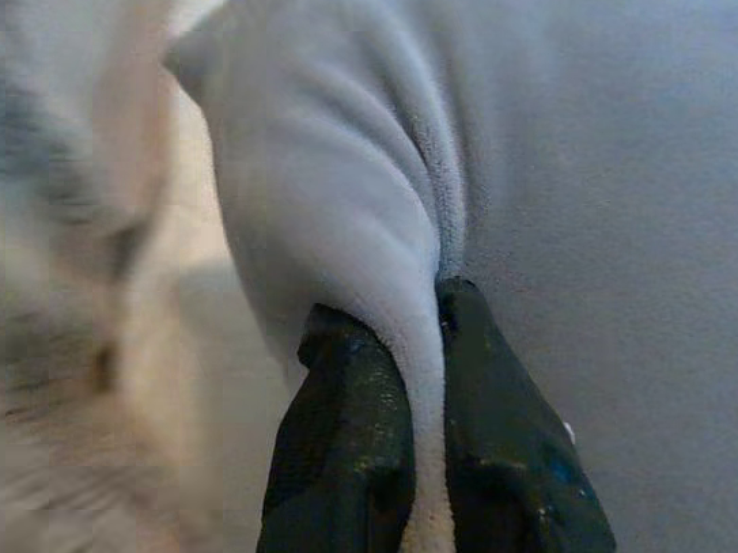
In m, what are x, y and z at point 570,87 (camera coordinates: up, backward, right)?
(0.037, -0.109, 0.039)

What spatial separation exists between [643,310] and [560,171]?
30mm

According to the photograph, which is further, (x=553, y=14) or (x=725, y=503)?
(x=553, y=14)

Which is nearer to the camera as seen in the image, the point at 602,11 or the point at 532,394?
the point at 532,394

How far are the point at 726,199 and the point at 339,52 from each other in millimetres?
78

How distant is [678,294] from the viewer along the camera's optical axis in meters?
0.094

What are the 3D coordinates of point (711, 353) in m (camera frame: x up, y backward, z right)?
(-0.012, -0.089, 0.054)

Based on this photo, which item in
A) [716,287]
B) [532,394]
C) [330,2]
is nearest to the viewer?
[532,394]

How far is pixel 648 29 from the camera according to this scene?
0.112m

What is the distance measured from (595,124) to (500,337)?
0.056 metres

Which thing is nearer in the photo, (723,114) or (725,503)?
(725,503)

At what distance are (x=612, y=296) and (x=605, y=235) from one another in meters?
0.011

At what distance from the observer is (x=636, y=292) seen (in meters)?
0.095

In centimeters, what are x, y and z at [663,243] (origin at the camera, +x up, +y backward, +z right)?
(0.6, -9.7, 5.1)

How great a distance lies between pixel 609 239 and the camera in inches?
3.92

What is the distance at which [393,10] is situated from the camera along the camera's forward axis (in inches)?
4.59

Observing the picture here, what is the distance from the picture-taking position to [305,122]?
10.5 cm

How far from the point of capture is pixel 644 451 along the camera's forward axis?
8.6cm

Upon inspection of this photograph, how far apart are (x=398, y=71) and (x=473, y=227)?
0.034 metres

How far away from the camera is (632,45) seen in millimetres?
110

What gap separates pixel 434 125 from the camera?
0.103m

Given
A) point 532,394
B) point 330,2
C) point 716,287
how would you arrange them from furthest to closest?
point 330,2 → point 716,287 → point 532,394

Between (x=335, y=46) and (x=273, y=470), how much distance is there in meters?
0.087
